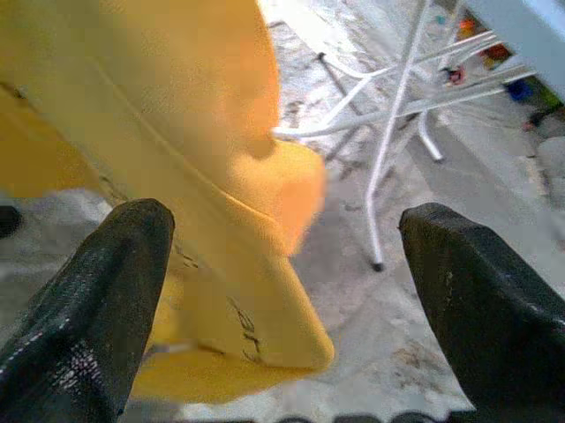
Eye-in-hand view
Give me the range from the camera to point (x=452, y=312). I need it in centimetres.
7.6 cm
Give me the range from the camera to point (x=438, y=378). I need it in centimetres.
97.9 cm
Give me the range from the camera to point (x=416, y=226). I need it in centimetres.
9.4 cm
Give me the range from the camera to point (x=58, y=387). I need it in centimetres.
5.5 cm
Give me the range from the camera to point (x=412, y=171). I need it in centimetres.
121.5 cm
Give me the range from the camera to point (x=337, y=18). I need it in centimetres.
135.7 cm
